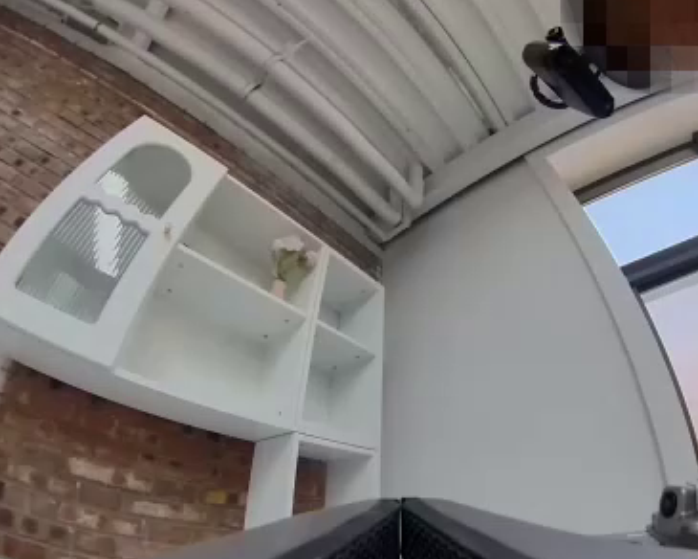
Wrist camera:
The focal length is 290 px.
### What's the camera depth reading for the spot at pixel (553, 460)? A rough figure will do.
624 mm

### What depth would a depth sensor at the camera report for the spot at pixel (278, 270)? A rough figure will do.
984 mm

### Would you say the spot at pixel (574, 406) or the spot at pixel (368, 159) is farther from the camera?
the spot at pixel (368, 159)

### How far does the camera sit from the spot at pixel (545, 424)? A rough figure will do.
711 mm

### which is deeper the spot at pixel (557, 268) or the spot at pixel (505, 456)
the spot at pixel (557, 268)

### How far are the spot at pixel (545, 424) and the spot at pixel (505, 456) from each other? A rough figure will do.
177 mm

